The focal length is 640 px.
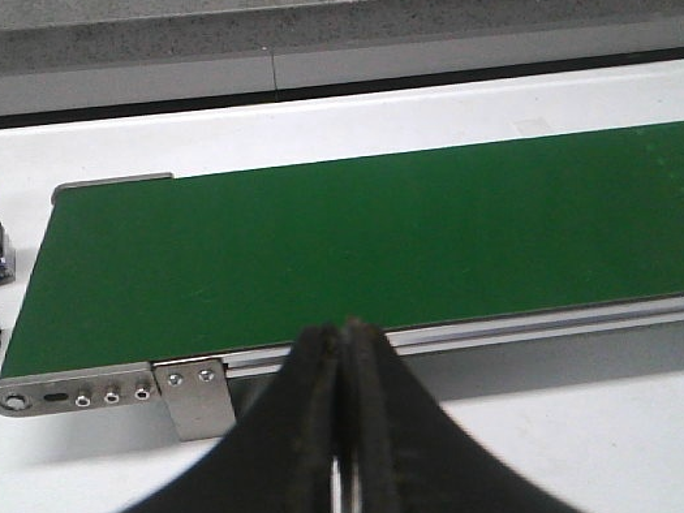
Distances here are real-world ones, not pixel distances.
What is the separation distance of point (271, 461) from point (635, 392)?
35.5cm

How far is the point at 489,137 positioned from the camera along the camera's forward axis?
1.851ft

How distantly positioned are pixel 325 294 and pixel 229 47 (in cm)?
31.7

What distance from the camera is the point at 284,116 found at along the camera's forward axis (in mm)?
597

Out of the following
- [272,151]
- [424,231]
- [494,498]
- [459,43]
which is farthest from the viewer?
[459,43]

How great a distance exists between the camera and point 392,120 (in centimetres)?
58.8

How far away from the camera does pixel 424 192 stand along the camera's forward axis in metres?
0.405

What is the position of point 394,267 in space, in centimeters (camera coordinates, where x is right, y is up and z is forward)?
(2.9, -0.6, 36.0)

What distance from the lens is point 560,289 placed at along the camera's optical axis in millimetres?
342

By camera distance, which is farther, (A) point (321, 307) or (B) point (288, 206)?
(B) point (288, 206)

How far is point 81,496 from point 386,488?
0.327 m

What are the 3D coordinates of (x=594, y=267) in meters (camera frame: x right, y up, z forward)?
(0.138, -0.006, 0.352)

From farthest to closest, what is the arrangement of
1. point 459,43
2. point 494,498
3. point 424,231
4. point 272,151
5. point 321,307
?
point 459,43 > point 272,151 > point 424,231 > point 321,307 > point 494,498

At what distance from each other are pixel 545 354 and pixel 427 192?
0.123 m

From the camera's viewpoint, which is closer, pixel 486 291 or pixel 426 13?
pixel 486 291

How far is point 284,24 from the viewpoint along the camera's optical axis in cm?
55.6

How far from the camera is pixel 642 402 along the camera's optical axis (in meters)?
0.372

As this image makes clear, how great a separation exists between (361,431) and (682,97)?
2.061 ft

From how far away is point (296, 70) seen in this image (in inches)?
23.68

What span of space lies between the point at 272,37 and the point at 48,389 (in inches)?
14.54

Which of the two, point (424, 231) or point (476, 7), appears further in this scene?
point (476, 7)

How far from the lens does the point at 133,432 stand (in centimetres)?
37.2

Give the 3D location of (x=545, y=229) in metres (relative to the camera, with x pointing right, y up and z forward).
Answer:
(0.119, 0.016, 0.376)
